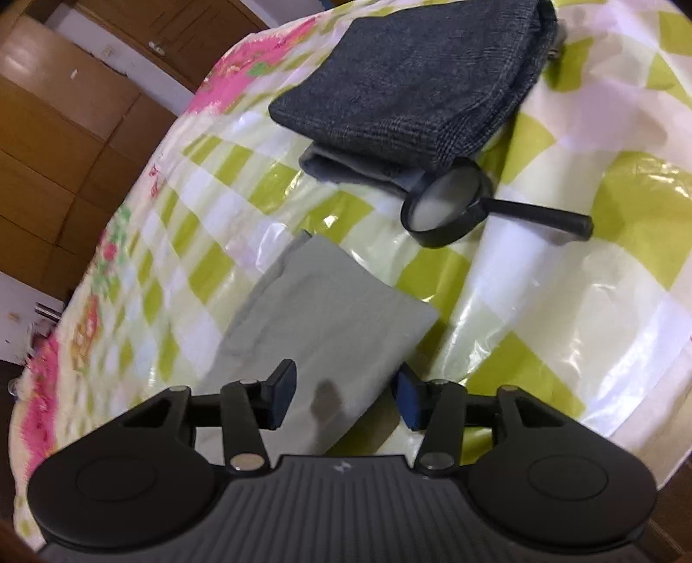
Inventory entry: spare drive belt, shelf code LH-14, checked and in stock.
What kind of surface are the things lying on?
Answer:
They are lying on a shiny cover with green and white checks and pink flowers.
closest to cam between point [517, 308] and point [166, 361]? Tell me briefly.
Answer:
Point [517, 308], I think.
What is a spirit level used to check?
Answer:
Whether a surface is level or upright
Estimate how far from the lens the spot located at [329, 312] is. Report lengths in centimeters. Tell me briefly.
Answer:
It's 18.0 cm away.
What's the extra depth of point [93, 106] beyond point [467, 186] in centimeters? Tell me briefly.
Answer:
Approximately 124.7 cm.
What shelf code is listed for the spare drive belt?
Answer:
The shelf code listed is LH-14.
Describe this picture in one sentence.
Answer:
A black two-fingered gripper is at a piece of grey fabric, with a magnifying glass and a folded dark cloth lying further back on a patterned cover.
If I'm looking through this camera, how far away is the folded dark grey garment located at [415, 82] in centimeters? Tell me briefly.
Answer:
Around 19.7 cm.
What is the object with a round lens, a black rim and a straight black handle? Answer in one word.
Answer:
Magnifier
